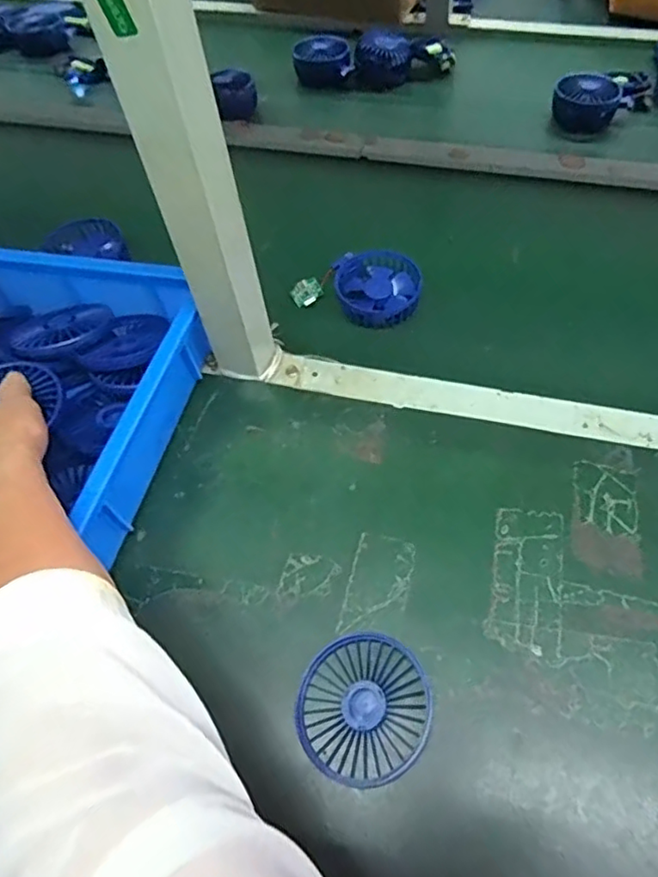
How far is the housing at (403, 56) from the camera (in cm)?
89.2
